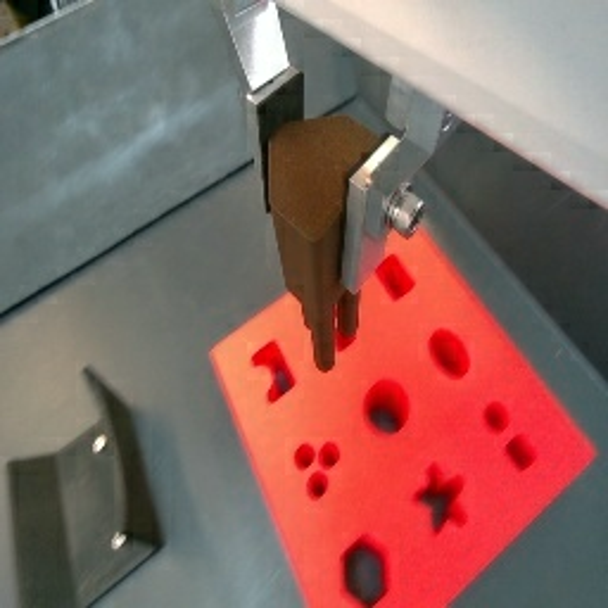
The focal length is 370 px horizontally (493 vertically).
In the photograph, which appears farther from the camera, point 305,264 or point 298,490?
point 298,490

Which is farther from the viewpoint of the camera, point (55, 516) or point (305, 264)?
point (55, 516)

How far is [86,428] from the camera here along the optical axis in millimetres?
384

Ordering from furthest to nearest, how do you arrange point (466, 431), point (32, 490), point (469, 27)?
point (32, 490)
point (466, 431)
point (469, 27)

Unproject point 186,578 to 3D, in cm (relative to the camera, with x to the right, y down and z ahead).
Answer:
(-9.6, 17.8, 31.7)

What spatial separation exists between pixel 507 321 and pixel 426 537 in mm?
203

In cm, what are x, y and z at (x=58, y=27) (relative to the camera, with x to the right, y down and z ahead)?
(-25.7, -22.3, 39.4)

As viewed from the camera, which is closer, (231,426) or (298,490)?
(298,490)

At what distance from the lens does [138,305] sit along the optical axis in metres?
0.441

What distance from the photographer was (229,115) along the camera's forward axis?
0.485 metres

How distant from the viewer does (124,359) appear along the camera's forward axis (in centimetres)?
41.3

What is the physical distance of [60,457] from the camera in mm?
366

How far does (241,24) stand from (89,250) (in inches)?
17.06

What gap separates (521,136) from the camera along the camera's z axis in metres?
0.064

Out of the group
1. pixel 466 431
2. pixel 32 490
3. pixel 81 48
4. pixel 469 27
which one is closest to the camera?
pixel 469 27

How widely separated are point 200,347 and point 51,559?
0.191 metres

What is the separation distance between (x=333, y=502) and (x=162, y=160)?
0.374m

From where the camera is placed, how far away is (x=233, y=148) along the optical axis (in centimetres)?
50.0

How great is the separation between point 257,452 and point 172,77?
1.165ft

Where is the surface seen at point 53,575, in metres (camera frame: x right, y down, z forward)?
(-0.207, 0.173, 0.312)

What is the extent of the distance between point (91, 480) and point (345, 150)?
1.157 ft

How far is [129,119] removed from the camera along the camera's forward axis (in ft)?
1.468

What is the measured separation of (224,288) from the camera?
1.433 feet
